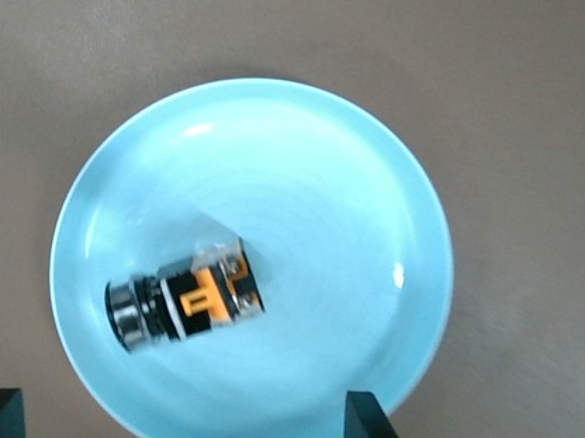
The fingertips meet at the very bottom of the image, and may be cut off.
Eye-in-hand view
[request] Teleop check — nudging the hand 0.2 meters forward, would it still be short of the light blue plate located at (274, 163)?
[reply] No.
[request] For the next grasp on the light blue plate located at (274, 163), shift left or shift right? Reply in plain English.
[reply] I'd say right.
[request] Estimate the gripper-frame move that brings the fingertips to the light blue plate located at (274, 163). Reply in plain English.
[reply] Shift 0.037 meters to the right, 0.078 meters up and 0.103 meters forward.
